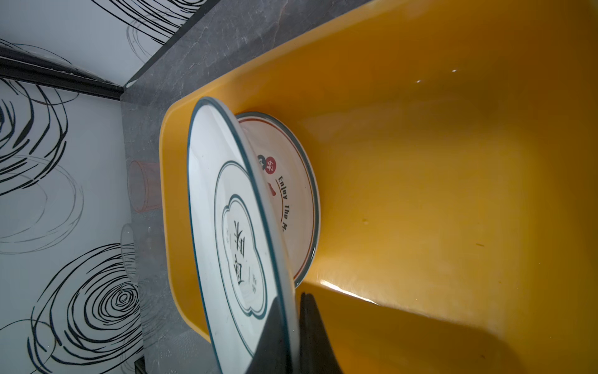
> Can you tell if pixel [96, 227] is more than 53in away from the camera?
no
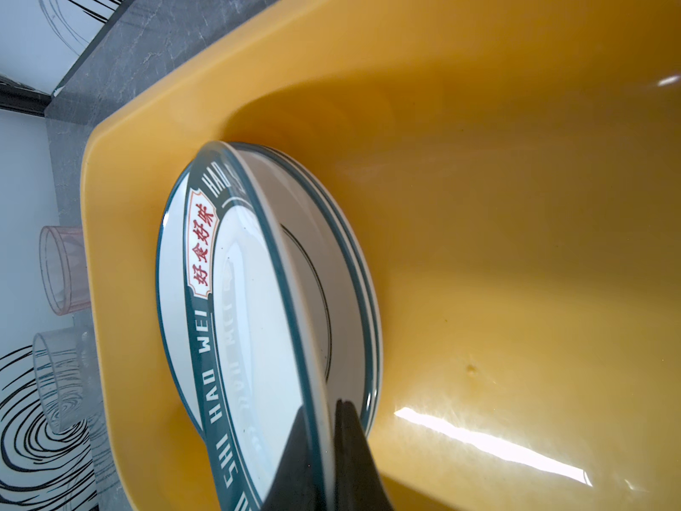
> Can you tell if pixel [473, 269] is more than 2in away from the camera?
yes
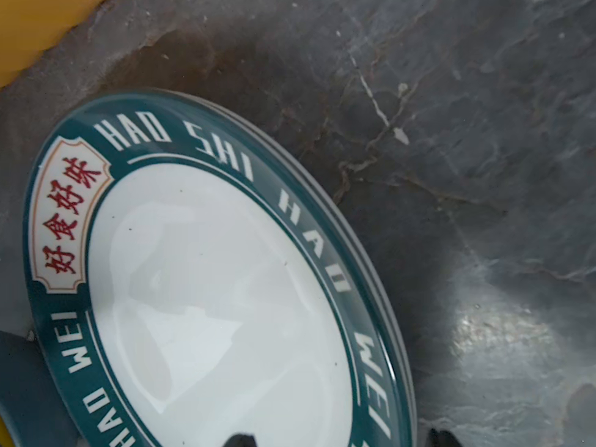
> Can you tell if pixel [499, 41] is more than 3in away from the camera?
yes
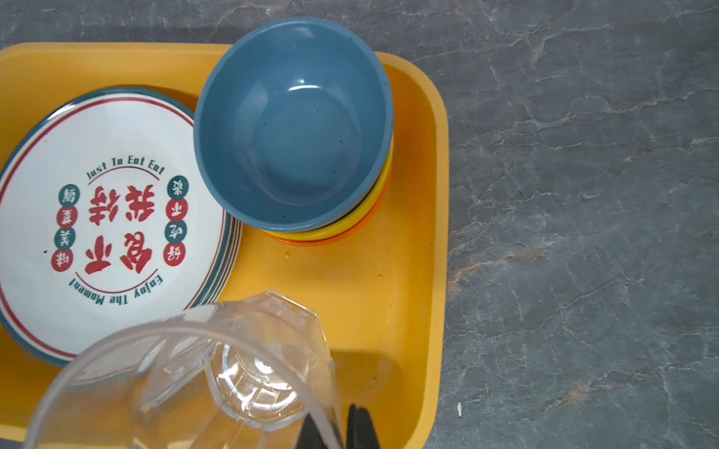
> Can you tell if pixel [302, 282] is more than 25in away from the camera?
no
